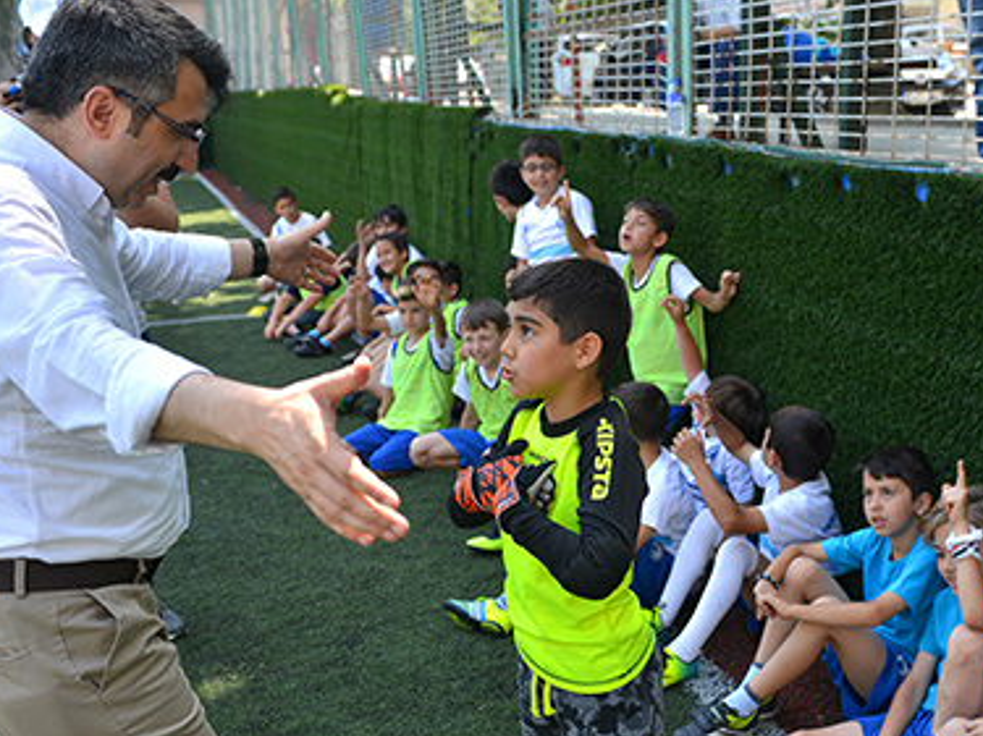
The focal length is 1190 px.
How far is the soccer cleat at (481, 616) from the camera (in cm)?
474.6
